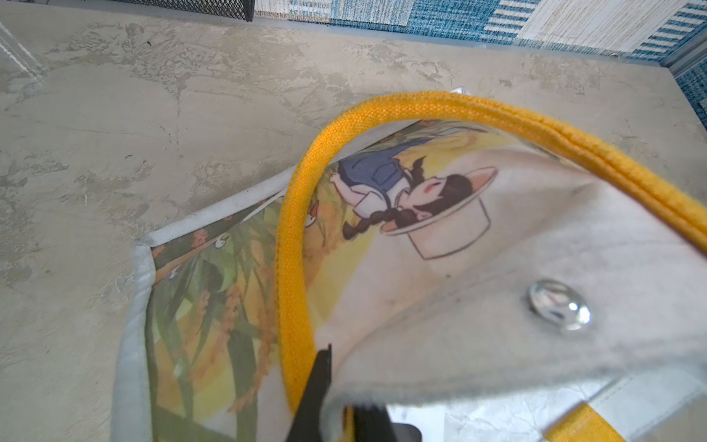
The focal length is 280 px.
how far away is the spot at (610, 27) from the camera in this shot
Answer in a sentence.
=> The distance between the camera and the spot at (610, 27) comes out to 51.3 cm.
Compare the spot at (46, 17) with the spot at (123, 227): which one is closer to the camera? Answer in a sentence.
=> Between the spot at (46, 17) and the spot at (123, 227), the one closer to the camera is the spot at (123, 227).
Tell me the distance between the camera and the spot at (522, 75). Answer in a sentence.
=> The camera is separated from the spot at (522, 75) by 47.3 cm.
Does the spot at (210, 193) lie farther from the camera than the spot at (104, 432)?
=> yes
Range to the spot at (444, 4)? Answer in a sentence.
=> From where the picture was taken, the spot at (444, 4) is about 44.4 cm away.
